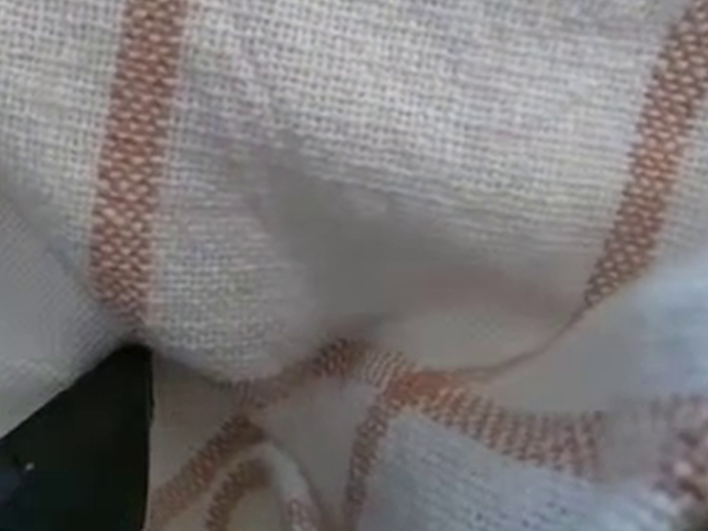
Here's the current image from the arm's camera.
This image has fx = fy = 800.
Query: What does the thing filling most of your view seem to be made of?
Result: Woven fabric
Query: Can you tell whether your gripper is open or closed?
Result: No, too little of the gripper can be made out here to tell whether it is open or closed.
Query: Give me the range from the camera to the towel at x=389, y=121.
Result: roughly 0.097m
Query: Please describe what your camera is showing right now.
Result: It is a close-up of rumpled off-white woven cloth with reddish-brown stripes, with a black shape at the lower left.
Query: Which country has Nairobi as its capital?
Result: Nairobi is the capital of Kenya.
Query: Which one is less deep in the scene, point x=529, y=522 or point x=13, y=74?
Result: point x=529, y=522
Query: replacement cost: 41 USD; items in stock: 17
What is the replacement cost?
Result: 41 USD
